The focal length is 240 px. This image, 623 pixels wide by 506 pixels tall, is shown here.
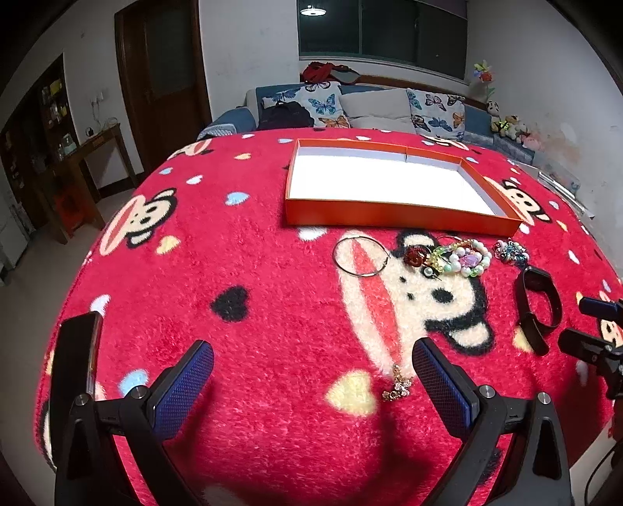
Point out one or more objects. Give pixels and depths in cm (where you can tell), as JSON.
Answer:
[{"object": "wooden door", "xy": [164, 78]}, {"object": "small gold charm", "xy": [397, 383], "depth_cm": 13.2}, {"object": "side table", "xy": [83, 151]}, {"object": "thin hoop", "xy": [360, 257]}, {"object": "blue-bead charm bracelet", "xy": [510, 251]}, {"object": "empty orange box", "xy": [389, 214], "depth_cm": 22.1}]

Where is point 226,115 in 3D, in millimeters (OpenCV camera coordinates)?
(-578, -1053, 1298)

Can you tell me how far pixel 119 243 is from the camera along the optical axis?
0.240 m

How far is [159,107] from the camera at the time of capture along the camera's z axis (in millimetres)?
1492

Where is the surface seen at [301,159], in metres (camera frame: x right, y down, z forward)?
(-0.017, -0.173, 0.343)

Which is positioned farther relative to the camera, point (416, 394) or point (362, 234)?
point (362, 234)

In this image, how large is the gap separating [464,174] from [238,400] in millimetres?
452

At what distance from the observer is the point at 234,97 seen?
5.023ft

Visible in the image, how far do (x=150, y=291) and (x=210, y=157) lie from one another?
1.074 feet

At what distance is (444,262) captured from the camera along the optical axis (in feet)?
0.663

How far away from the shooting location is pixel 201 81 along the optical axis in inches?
53.23

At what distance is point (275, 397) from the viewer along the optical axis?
131 millimetres

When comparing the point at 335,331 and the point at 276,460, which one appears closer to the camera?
the point at 276,460

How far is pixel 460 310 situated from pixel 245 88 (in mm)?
2141

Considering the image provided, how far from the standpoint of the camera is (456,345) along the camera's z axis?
0.483 feet

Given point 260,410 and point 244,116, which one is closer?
point 260,410

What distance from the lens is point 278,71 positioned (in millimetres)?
1425

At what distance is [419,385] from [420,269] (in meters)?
0.104
